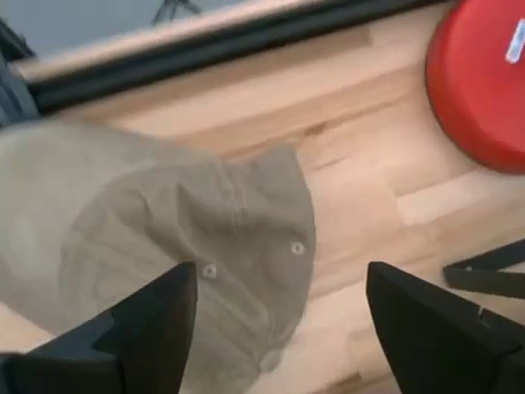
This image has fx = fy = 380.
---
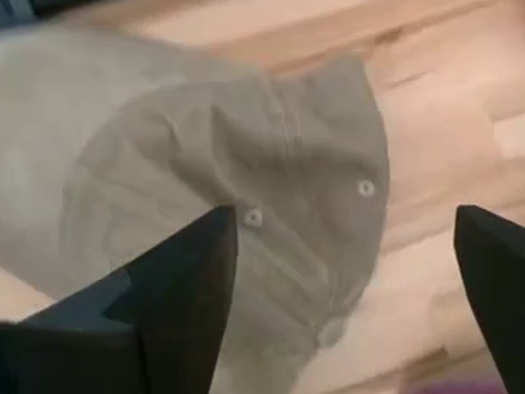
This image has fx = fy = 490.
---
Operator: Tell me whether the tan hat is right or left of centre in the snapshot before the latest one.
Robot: Left
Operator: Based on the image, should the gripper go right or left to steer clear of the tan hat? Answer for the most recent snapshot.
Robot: Right
